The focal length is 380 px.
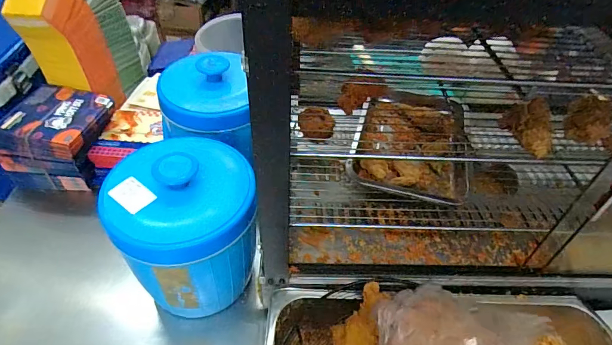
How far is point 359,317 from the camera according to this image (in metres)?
0.559

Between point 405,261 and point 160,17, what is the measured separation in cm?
224.1

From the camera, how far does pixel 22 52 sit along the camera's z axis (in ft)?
2.694

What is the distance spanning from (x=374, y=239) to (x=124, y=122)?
0.637 meters

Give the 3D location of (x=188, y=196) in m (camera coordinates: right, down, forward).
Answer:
(-0.163, 0.033, 0.522)

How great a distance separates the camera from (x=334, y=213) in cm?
67.2

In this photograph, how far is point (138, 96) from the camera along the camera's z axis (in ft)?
3.183

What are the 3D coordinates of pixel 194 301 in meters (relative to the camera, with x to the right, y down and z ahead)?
(-0.174, 0.202, 0.588)

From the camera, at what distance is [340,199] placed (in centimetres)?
69.3

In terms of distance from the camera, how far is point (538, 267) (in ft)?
1.919

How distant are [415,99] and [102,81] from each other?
0.717 metres

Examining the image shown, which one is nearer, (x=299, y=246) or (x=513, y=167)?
(x=299, y=246)

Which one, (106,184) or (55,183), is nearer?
(106,184)

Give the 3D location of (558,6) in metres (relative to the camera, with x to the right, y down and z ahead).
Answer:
(0.370, -0.243, 0.553)

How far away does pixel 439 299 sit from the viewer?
414 millimetres

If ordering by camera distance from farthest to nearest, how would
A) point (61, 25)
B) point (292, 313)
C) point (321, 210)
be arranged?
point (61, 25) > point (321, 210) > point (292, 313)

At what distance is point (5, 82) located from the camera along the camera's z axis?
794mm

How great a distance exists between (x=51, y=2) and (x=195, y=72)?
1.035 ft

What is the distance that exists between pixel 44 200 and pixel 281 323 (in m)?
0.620

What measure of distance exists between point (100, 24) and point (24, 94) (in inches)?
8.88

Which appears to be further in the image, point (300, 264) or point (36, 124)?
point (36, 124)

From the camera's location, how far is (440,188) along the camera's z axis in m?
0.663

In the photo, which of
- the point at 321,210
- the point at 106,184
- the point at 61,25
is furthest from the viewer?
the point at 61,25
